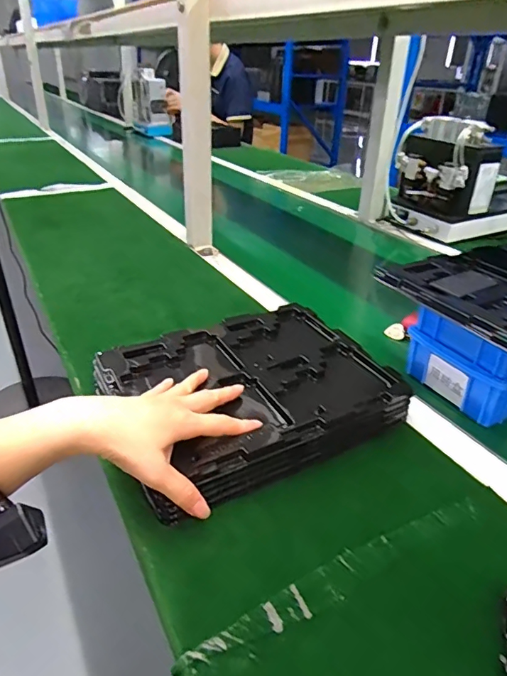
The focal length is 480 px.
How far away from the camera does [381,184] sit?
3.648 ft

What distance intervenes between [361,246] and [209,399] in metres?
0.84

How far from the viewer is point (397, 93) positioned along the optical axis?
103.8cm

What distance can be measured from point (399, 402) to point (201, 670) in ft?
0.96

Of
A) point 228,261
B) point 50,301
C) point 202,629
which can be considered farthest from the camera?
point 228,261

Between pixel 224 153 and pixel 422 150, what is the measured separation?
4.014 feet

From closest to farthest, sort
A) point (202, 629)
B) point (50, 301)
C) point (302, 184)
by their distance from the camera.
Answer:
point (202, 629), point (50, 301), point (302, 184)

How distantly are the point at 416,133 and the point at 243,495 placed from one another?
3.112 feet

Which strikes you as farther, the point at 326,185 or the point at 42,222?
the point at 326,185

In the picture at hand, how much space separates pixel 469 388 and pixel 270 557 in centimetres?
29.1

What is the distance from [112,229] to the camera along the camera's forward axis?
996 millimetres

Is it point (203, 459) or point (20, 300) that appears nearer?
point (203, 459)

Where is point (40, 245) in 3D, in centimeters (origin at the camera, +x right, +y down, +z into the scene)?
(-42.1, -18.3, 94.5)

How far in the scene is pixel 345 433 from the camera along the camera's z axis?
1.515 ft

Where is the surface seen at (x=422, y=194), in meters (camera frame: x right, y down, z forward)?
(0.379, -0.320, 1.070)

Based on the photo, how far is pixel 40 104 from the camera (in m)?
2.18

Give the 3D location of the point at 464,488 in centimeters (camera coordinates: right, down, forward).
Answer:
(19.0, 13.6, 43.1)

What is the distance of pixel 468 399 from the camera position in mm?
520

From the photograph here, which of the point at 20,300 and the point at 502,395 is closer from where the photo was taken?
the point at 502,395

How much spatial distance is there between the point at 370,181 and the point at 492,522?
0.91 meters

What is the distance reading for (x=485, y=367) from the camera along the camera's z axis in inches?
19.50

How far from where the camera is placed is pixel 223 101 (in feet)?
7.96

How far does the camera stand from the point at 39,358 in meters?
1.40
